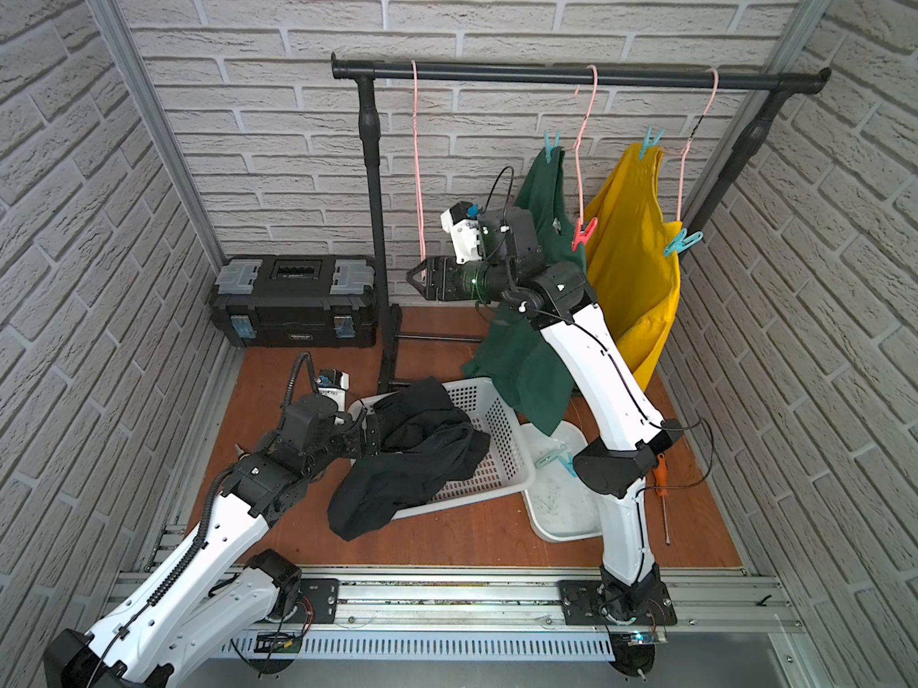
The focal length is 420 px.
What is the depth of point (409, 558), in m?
0.81
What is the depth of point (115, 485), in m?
0.76
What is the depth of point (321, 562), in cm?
80.4
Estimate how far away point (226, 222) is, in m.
1.05
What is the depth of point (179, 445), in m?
0.97
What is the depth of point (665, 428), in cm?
50.8
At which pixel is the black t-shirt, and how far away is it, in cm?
(425, 442), 77.7 cm
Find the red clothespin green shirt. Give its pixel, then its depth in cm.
(583, 237), 57.0 cm
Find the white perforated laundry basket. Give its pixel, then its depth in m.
(504, 465), 0.903 m
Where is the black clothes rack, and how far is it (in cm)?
(752, 145), 60.9 cm
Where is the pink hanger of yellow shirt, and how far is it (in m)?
(683, 155), 0.613 m
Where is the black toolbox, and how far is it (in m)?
(264, 301), 1.006 m
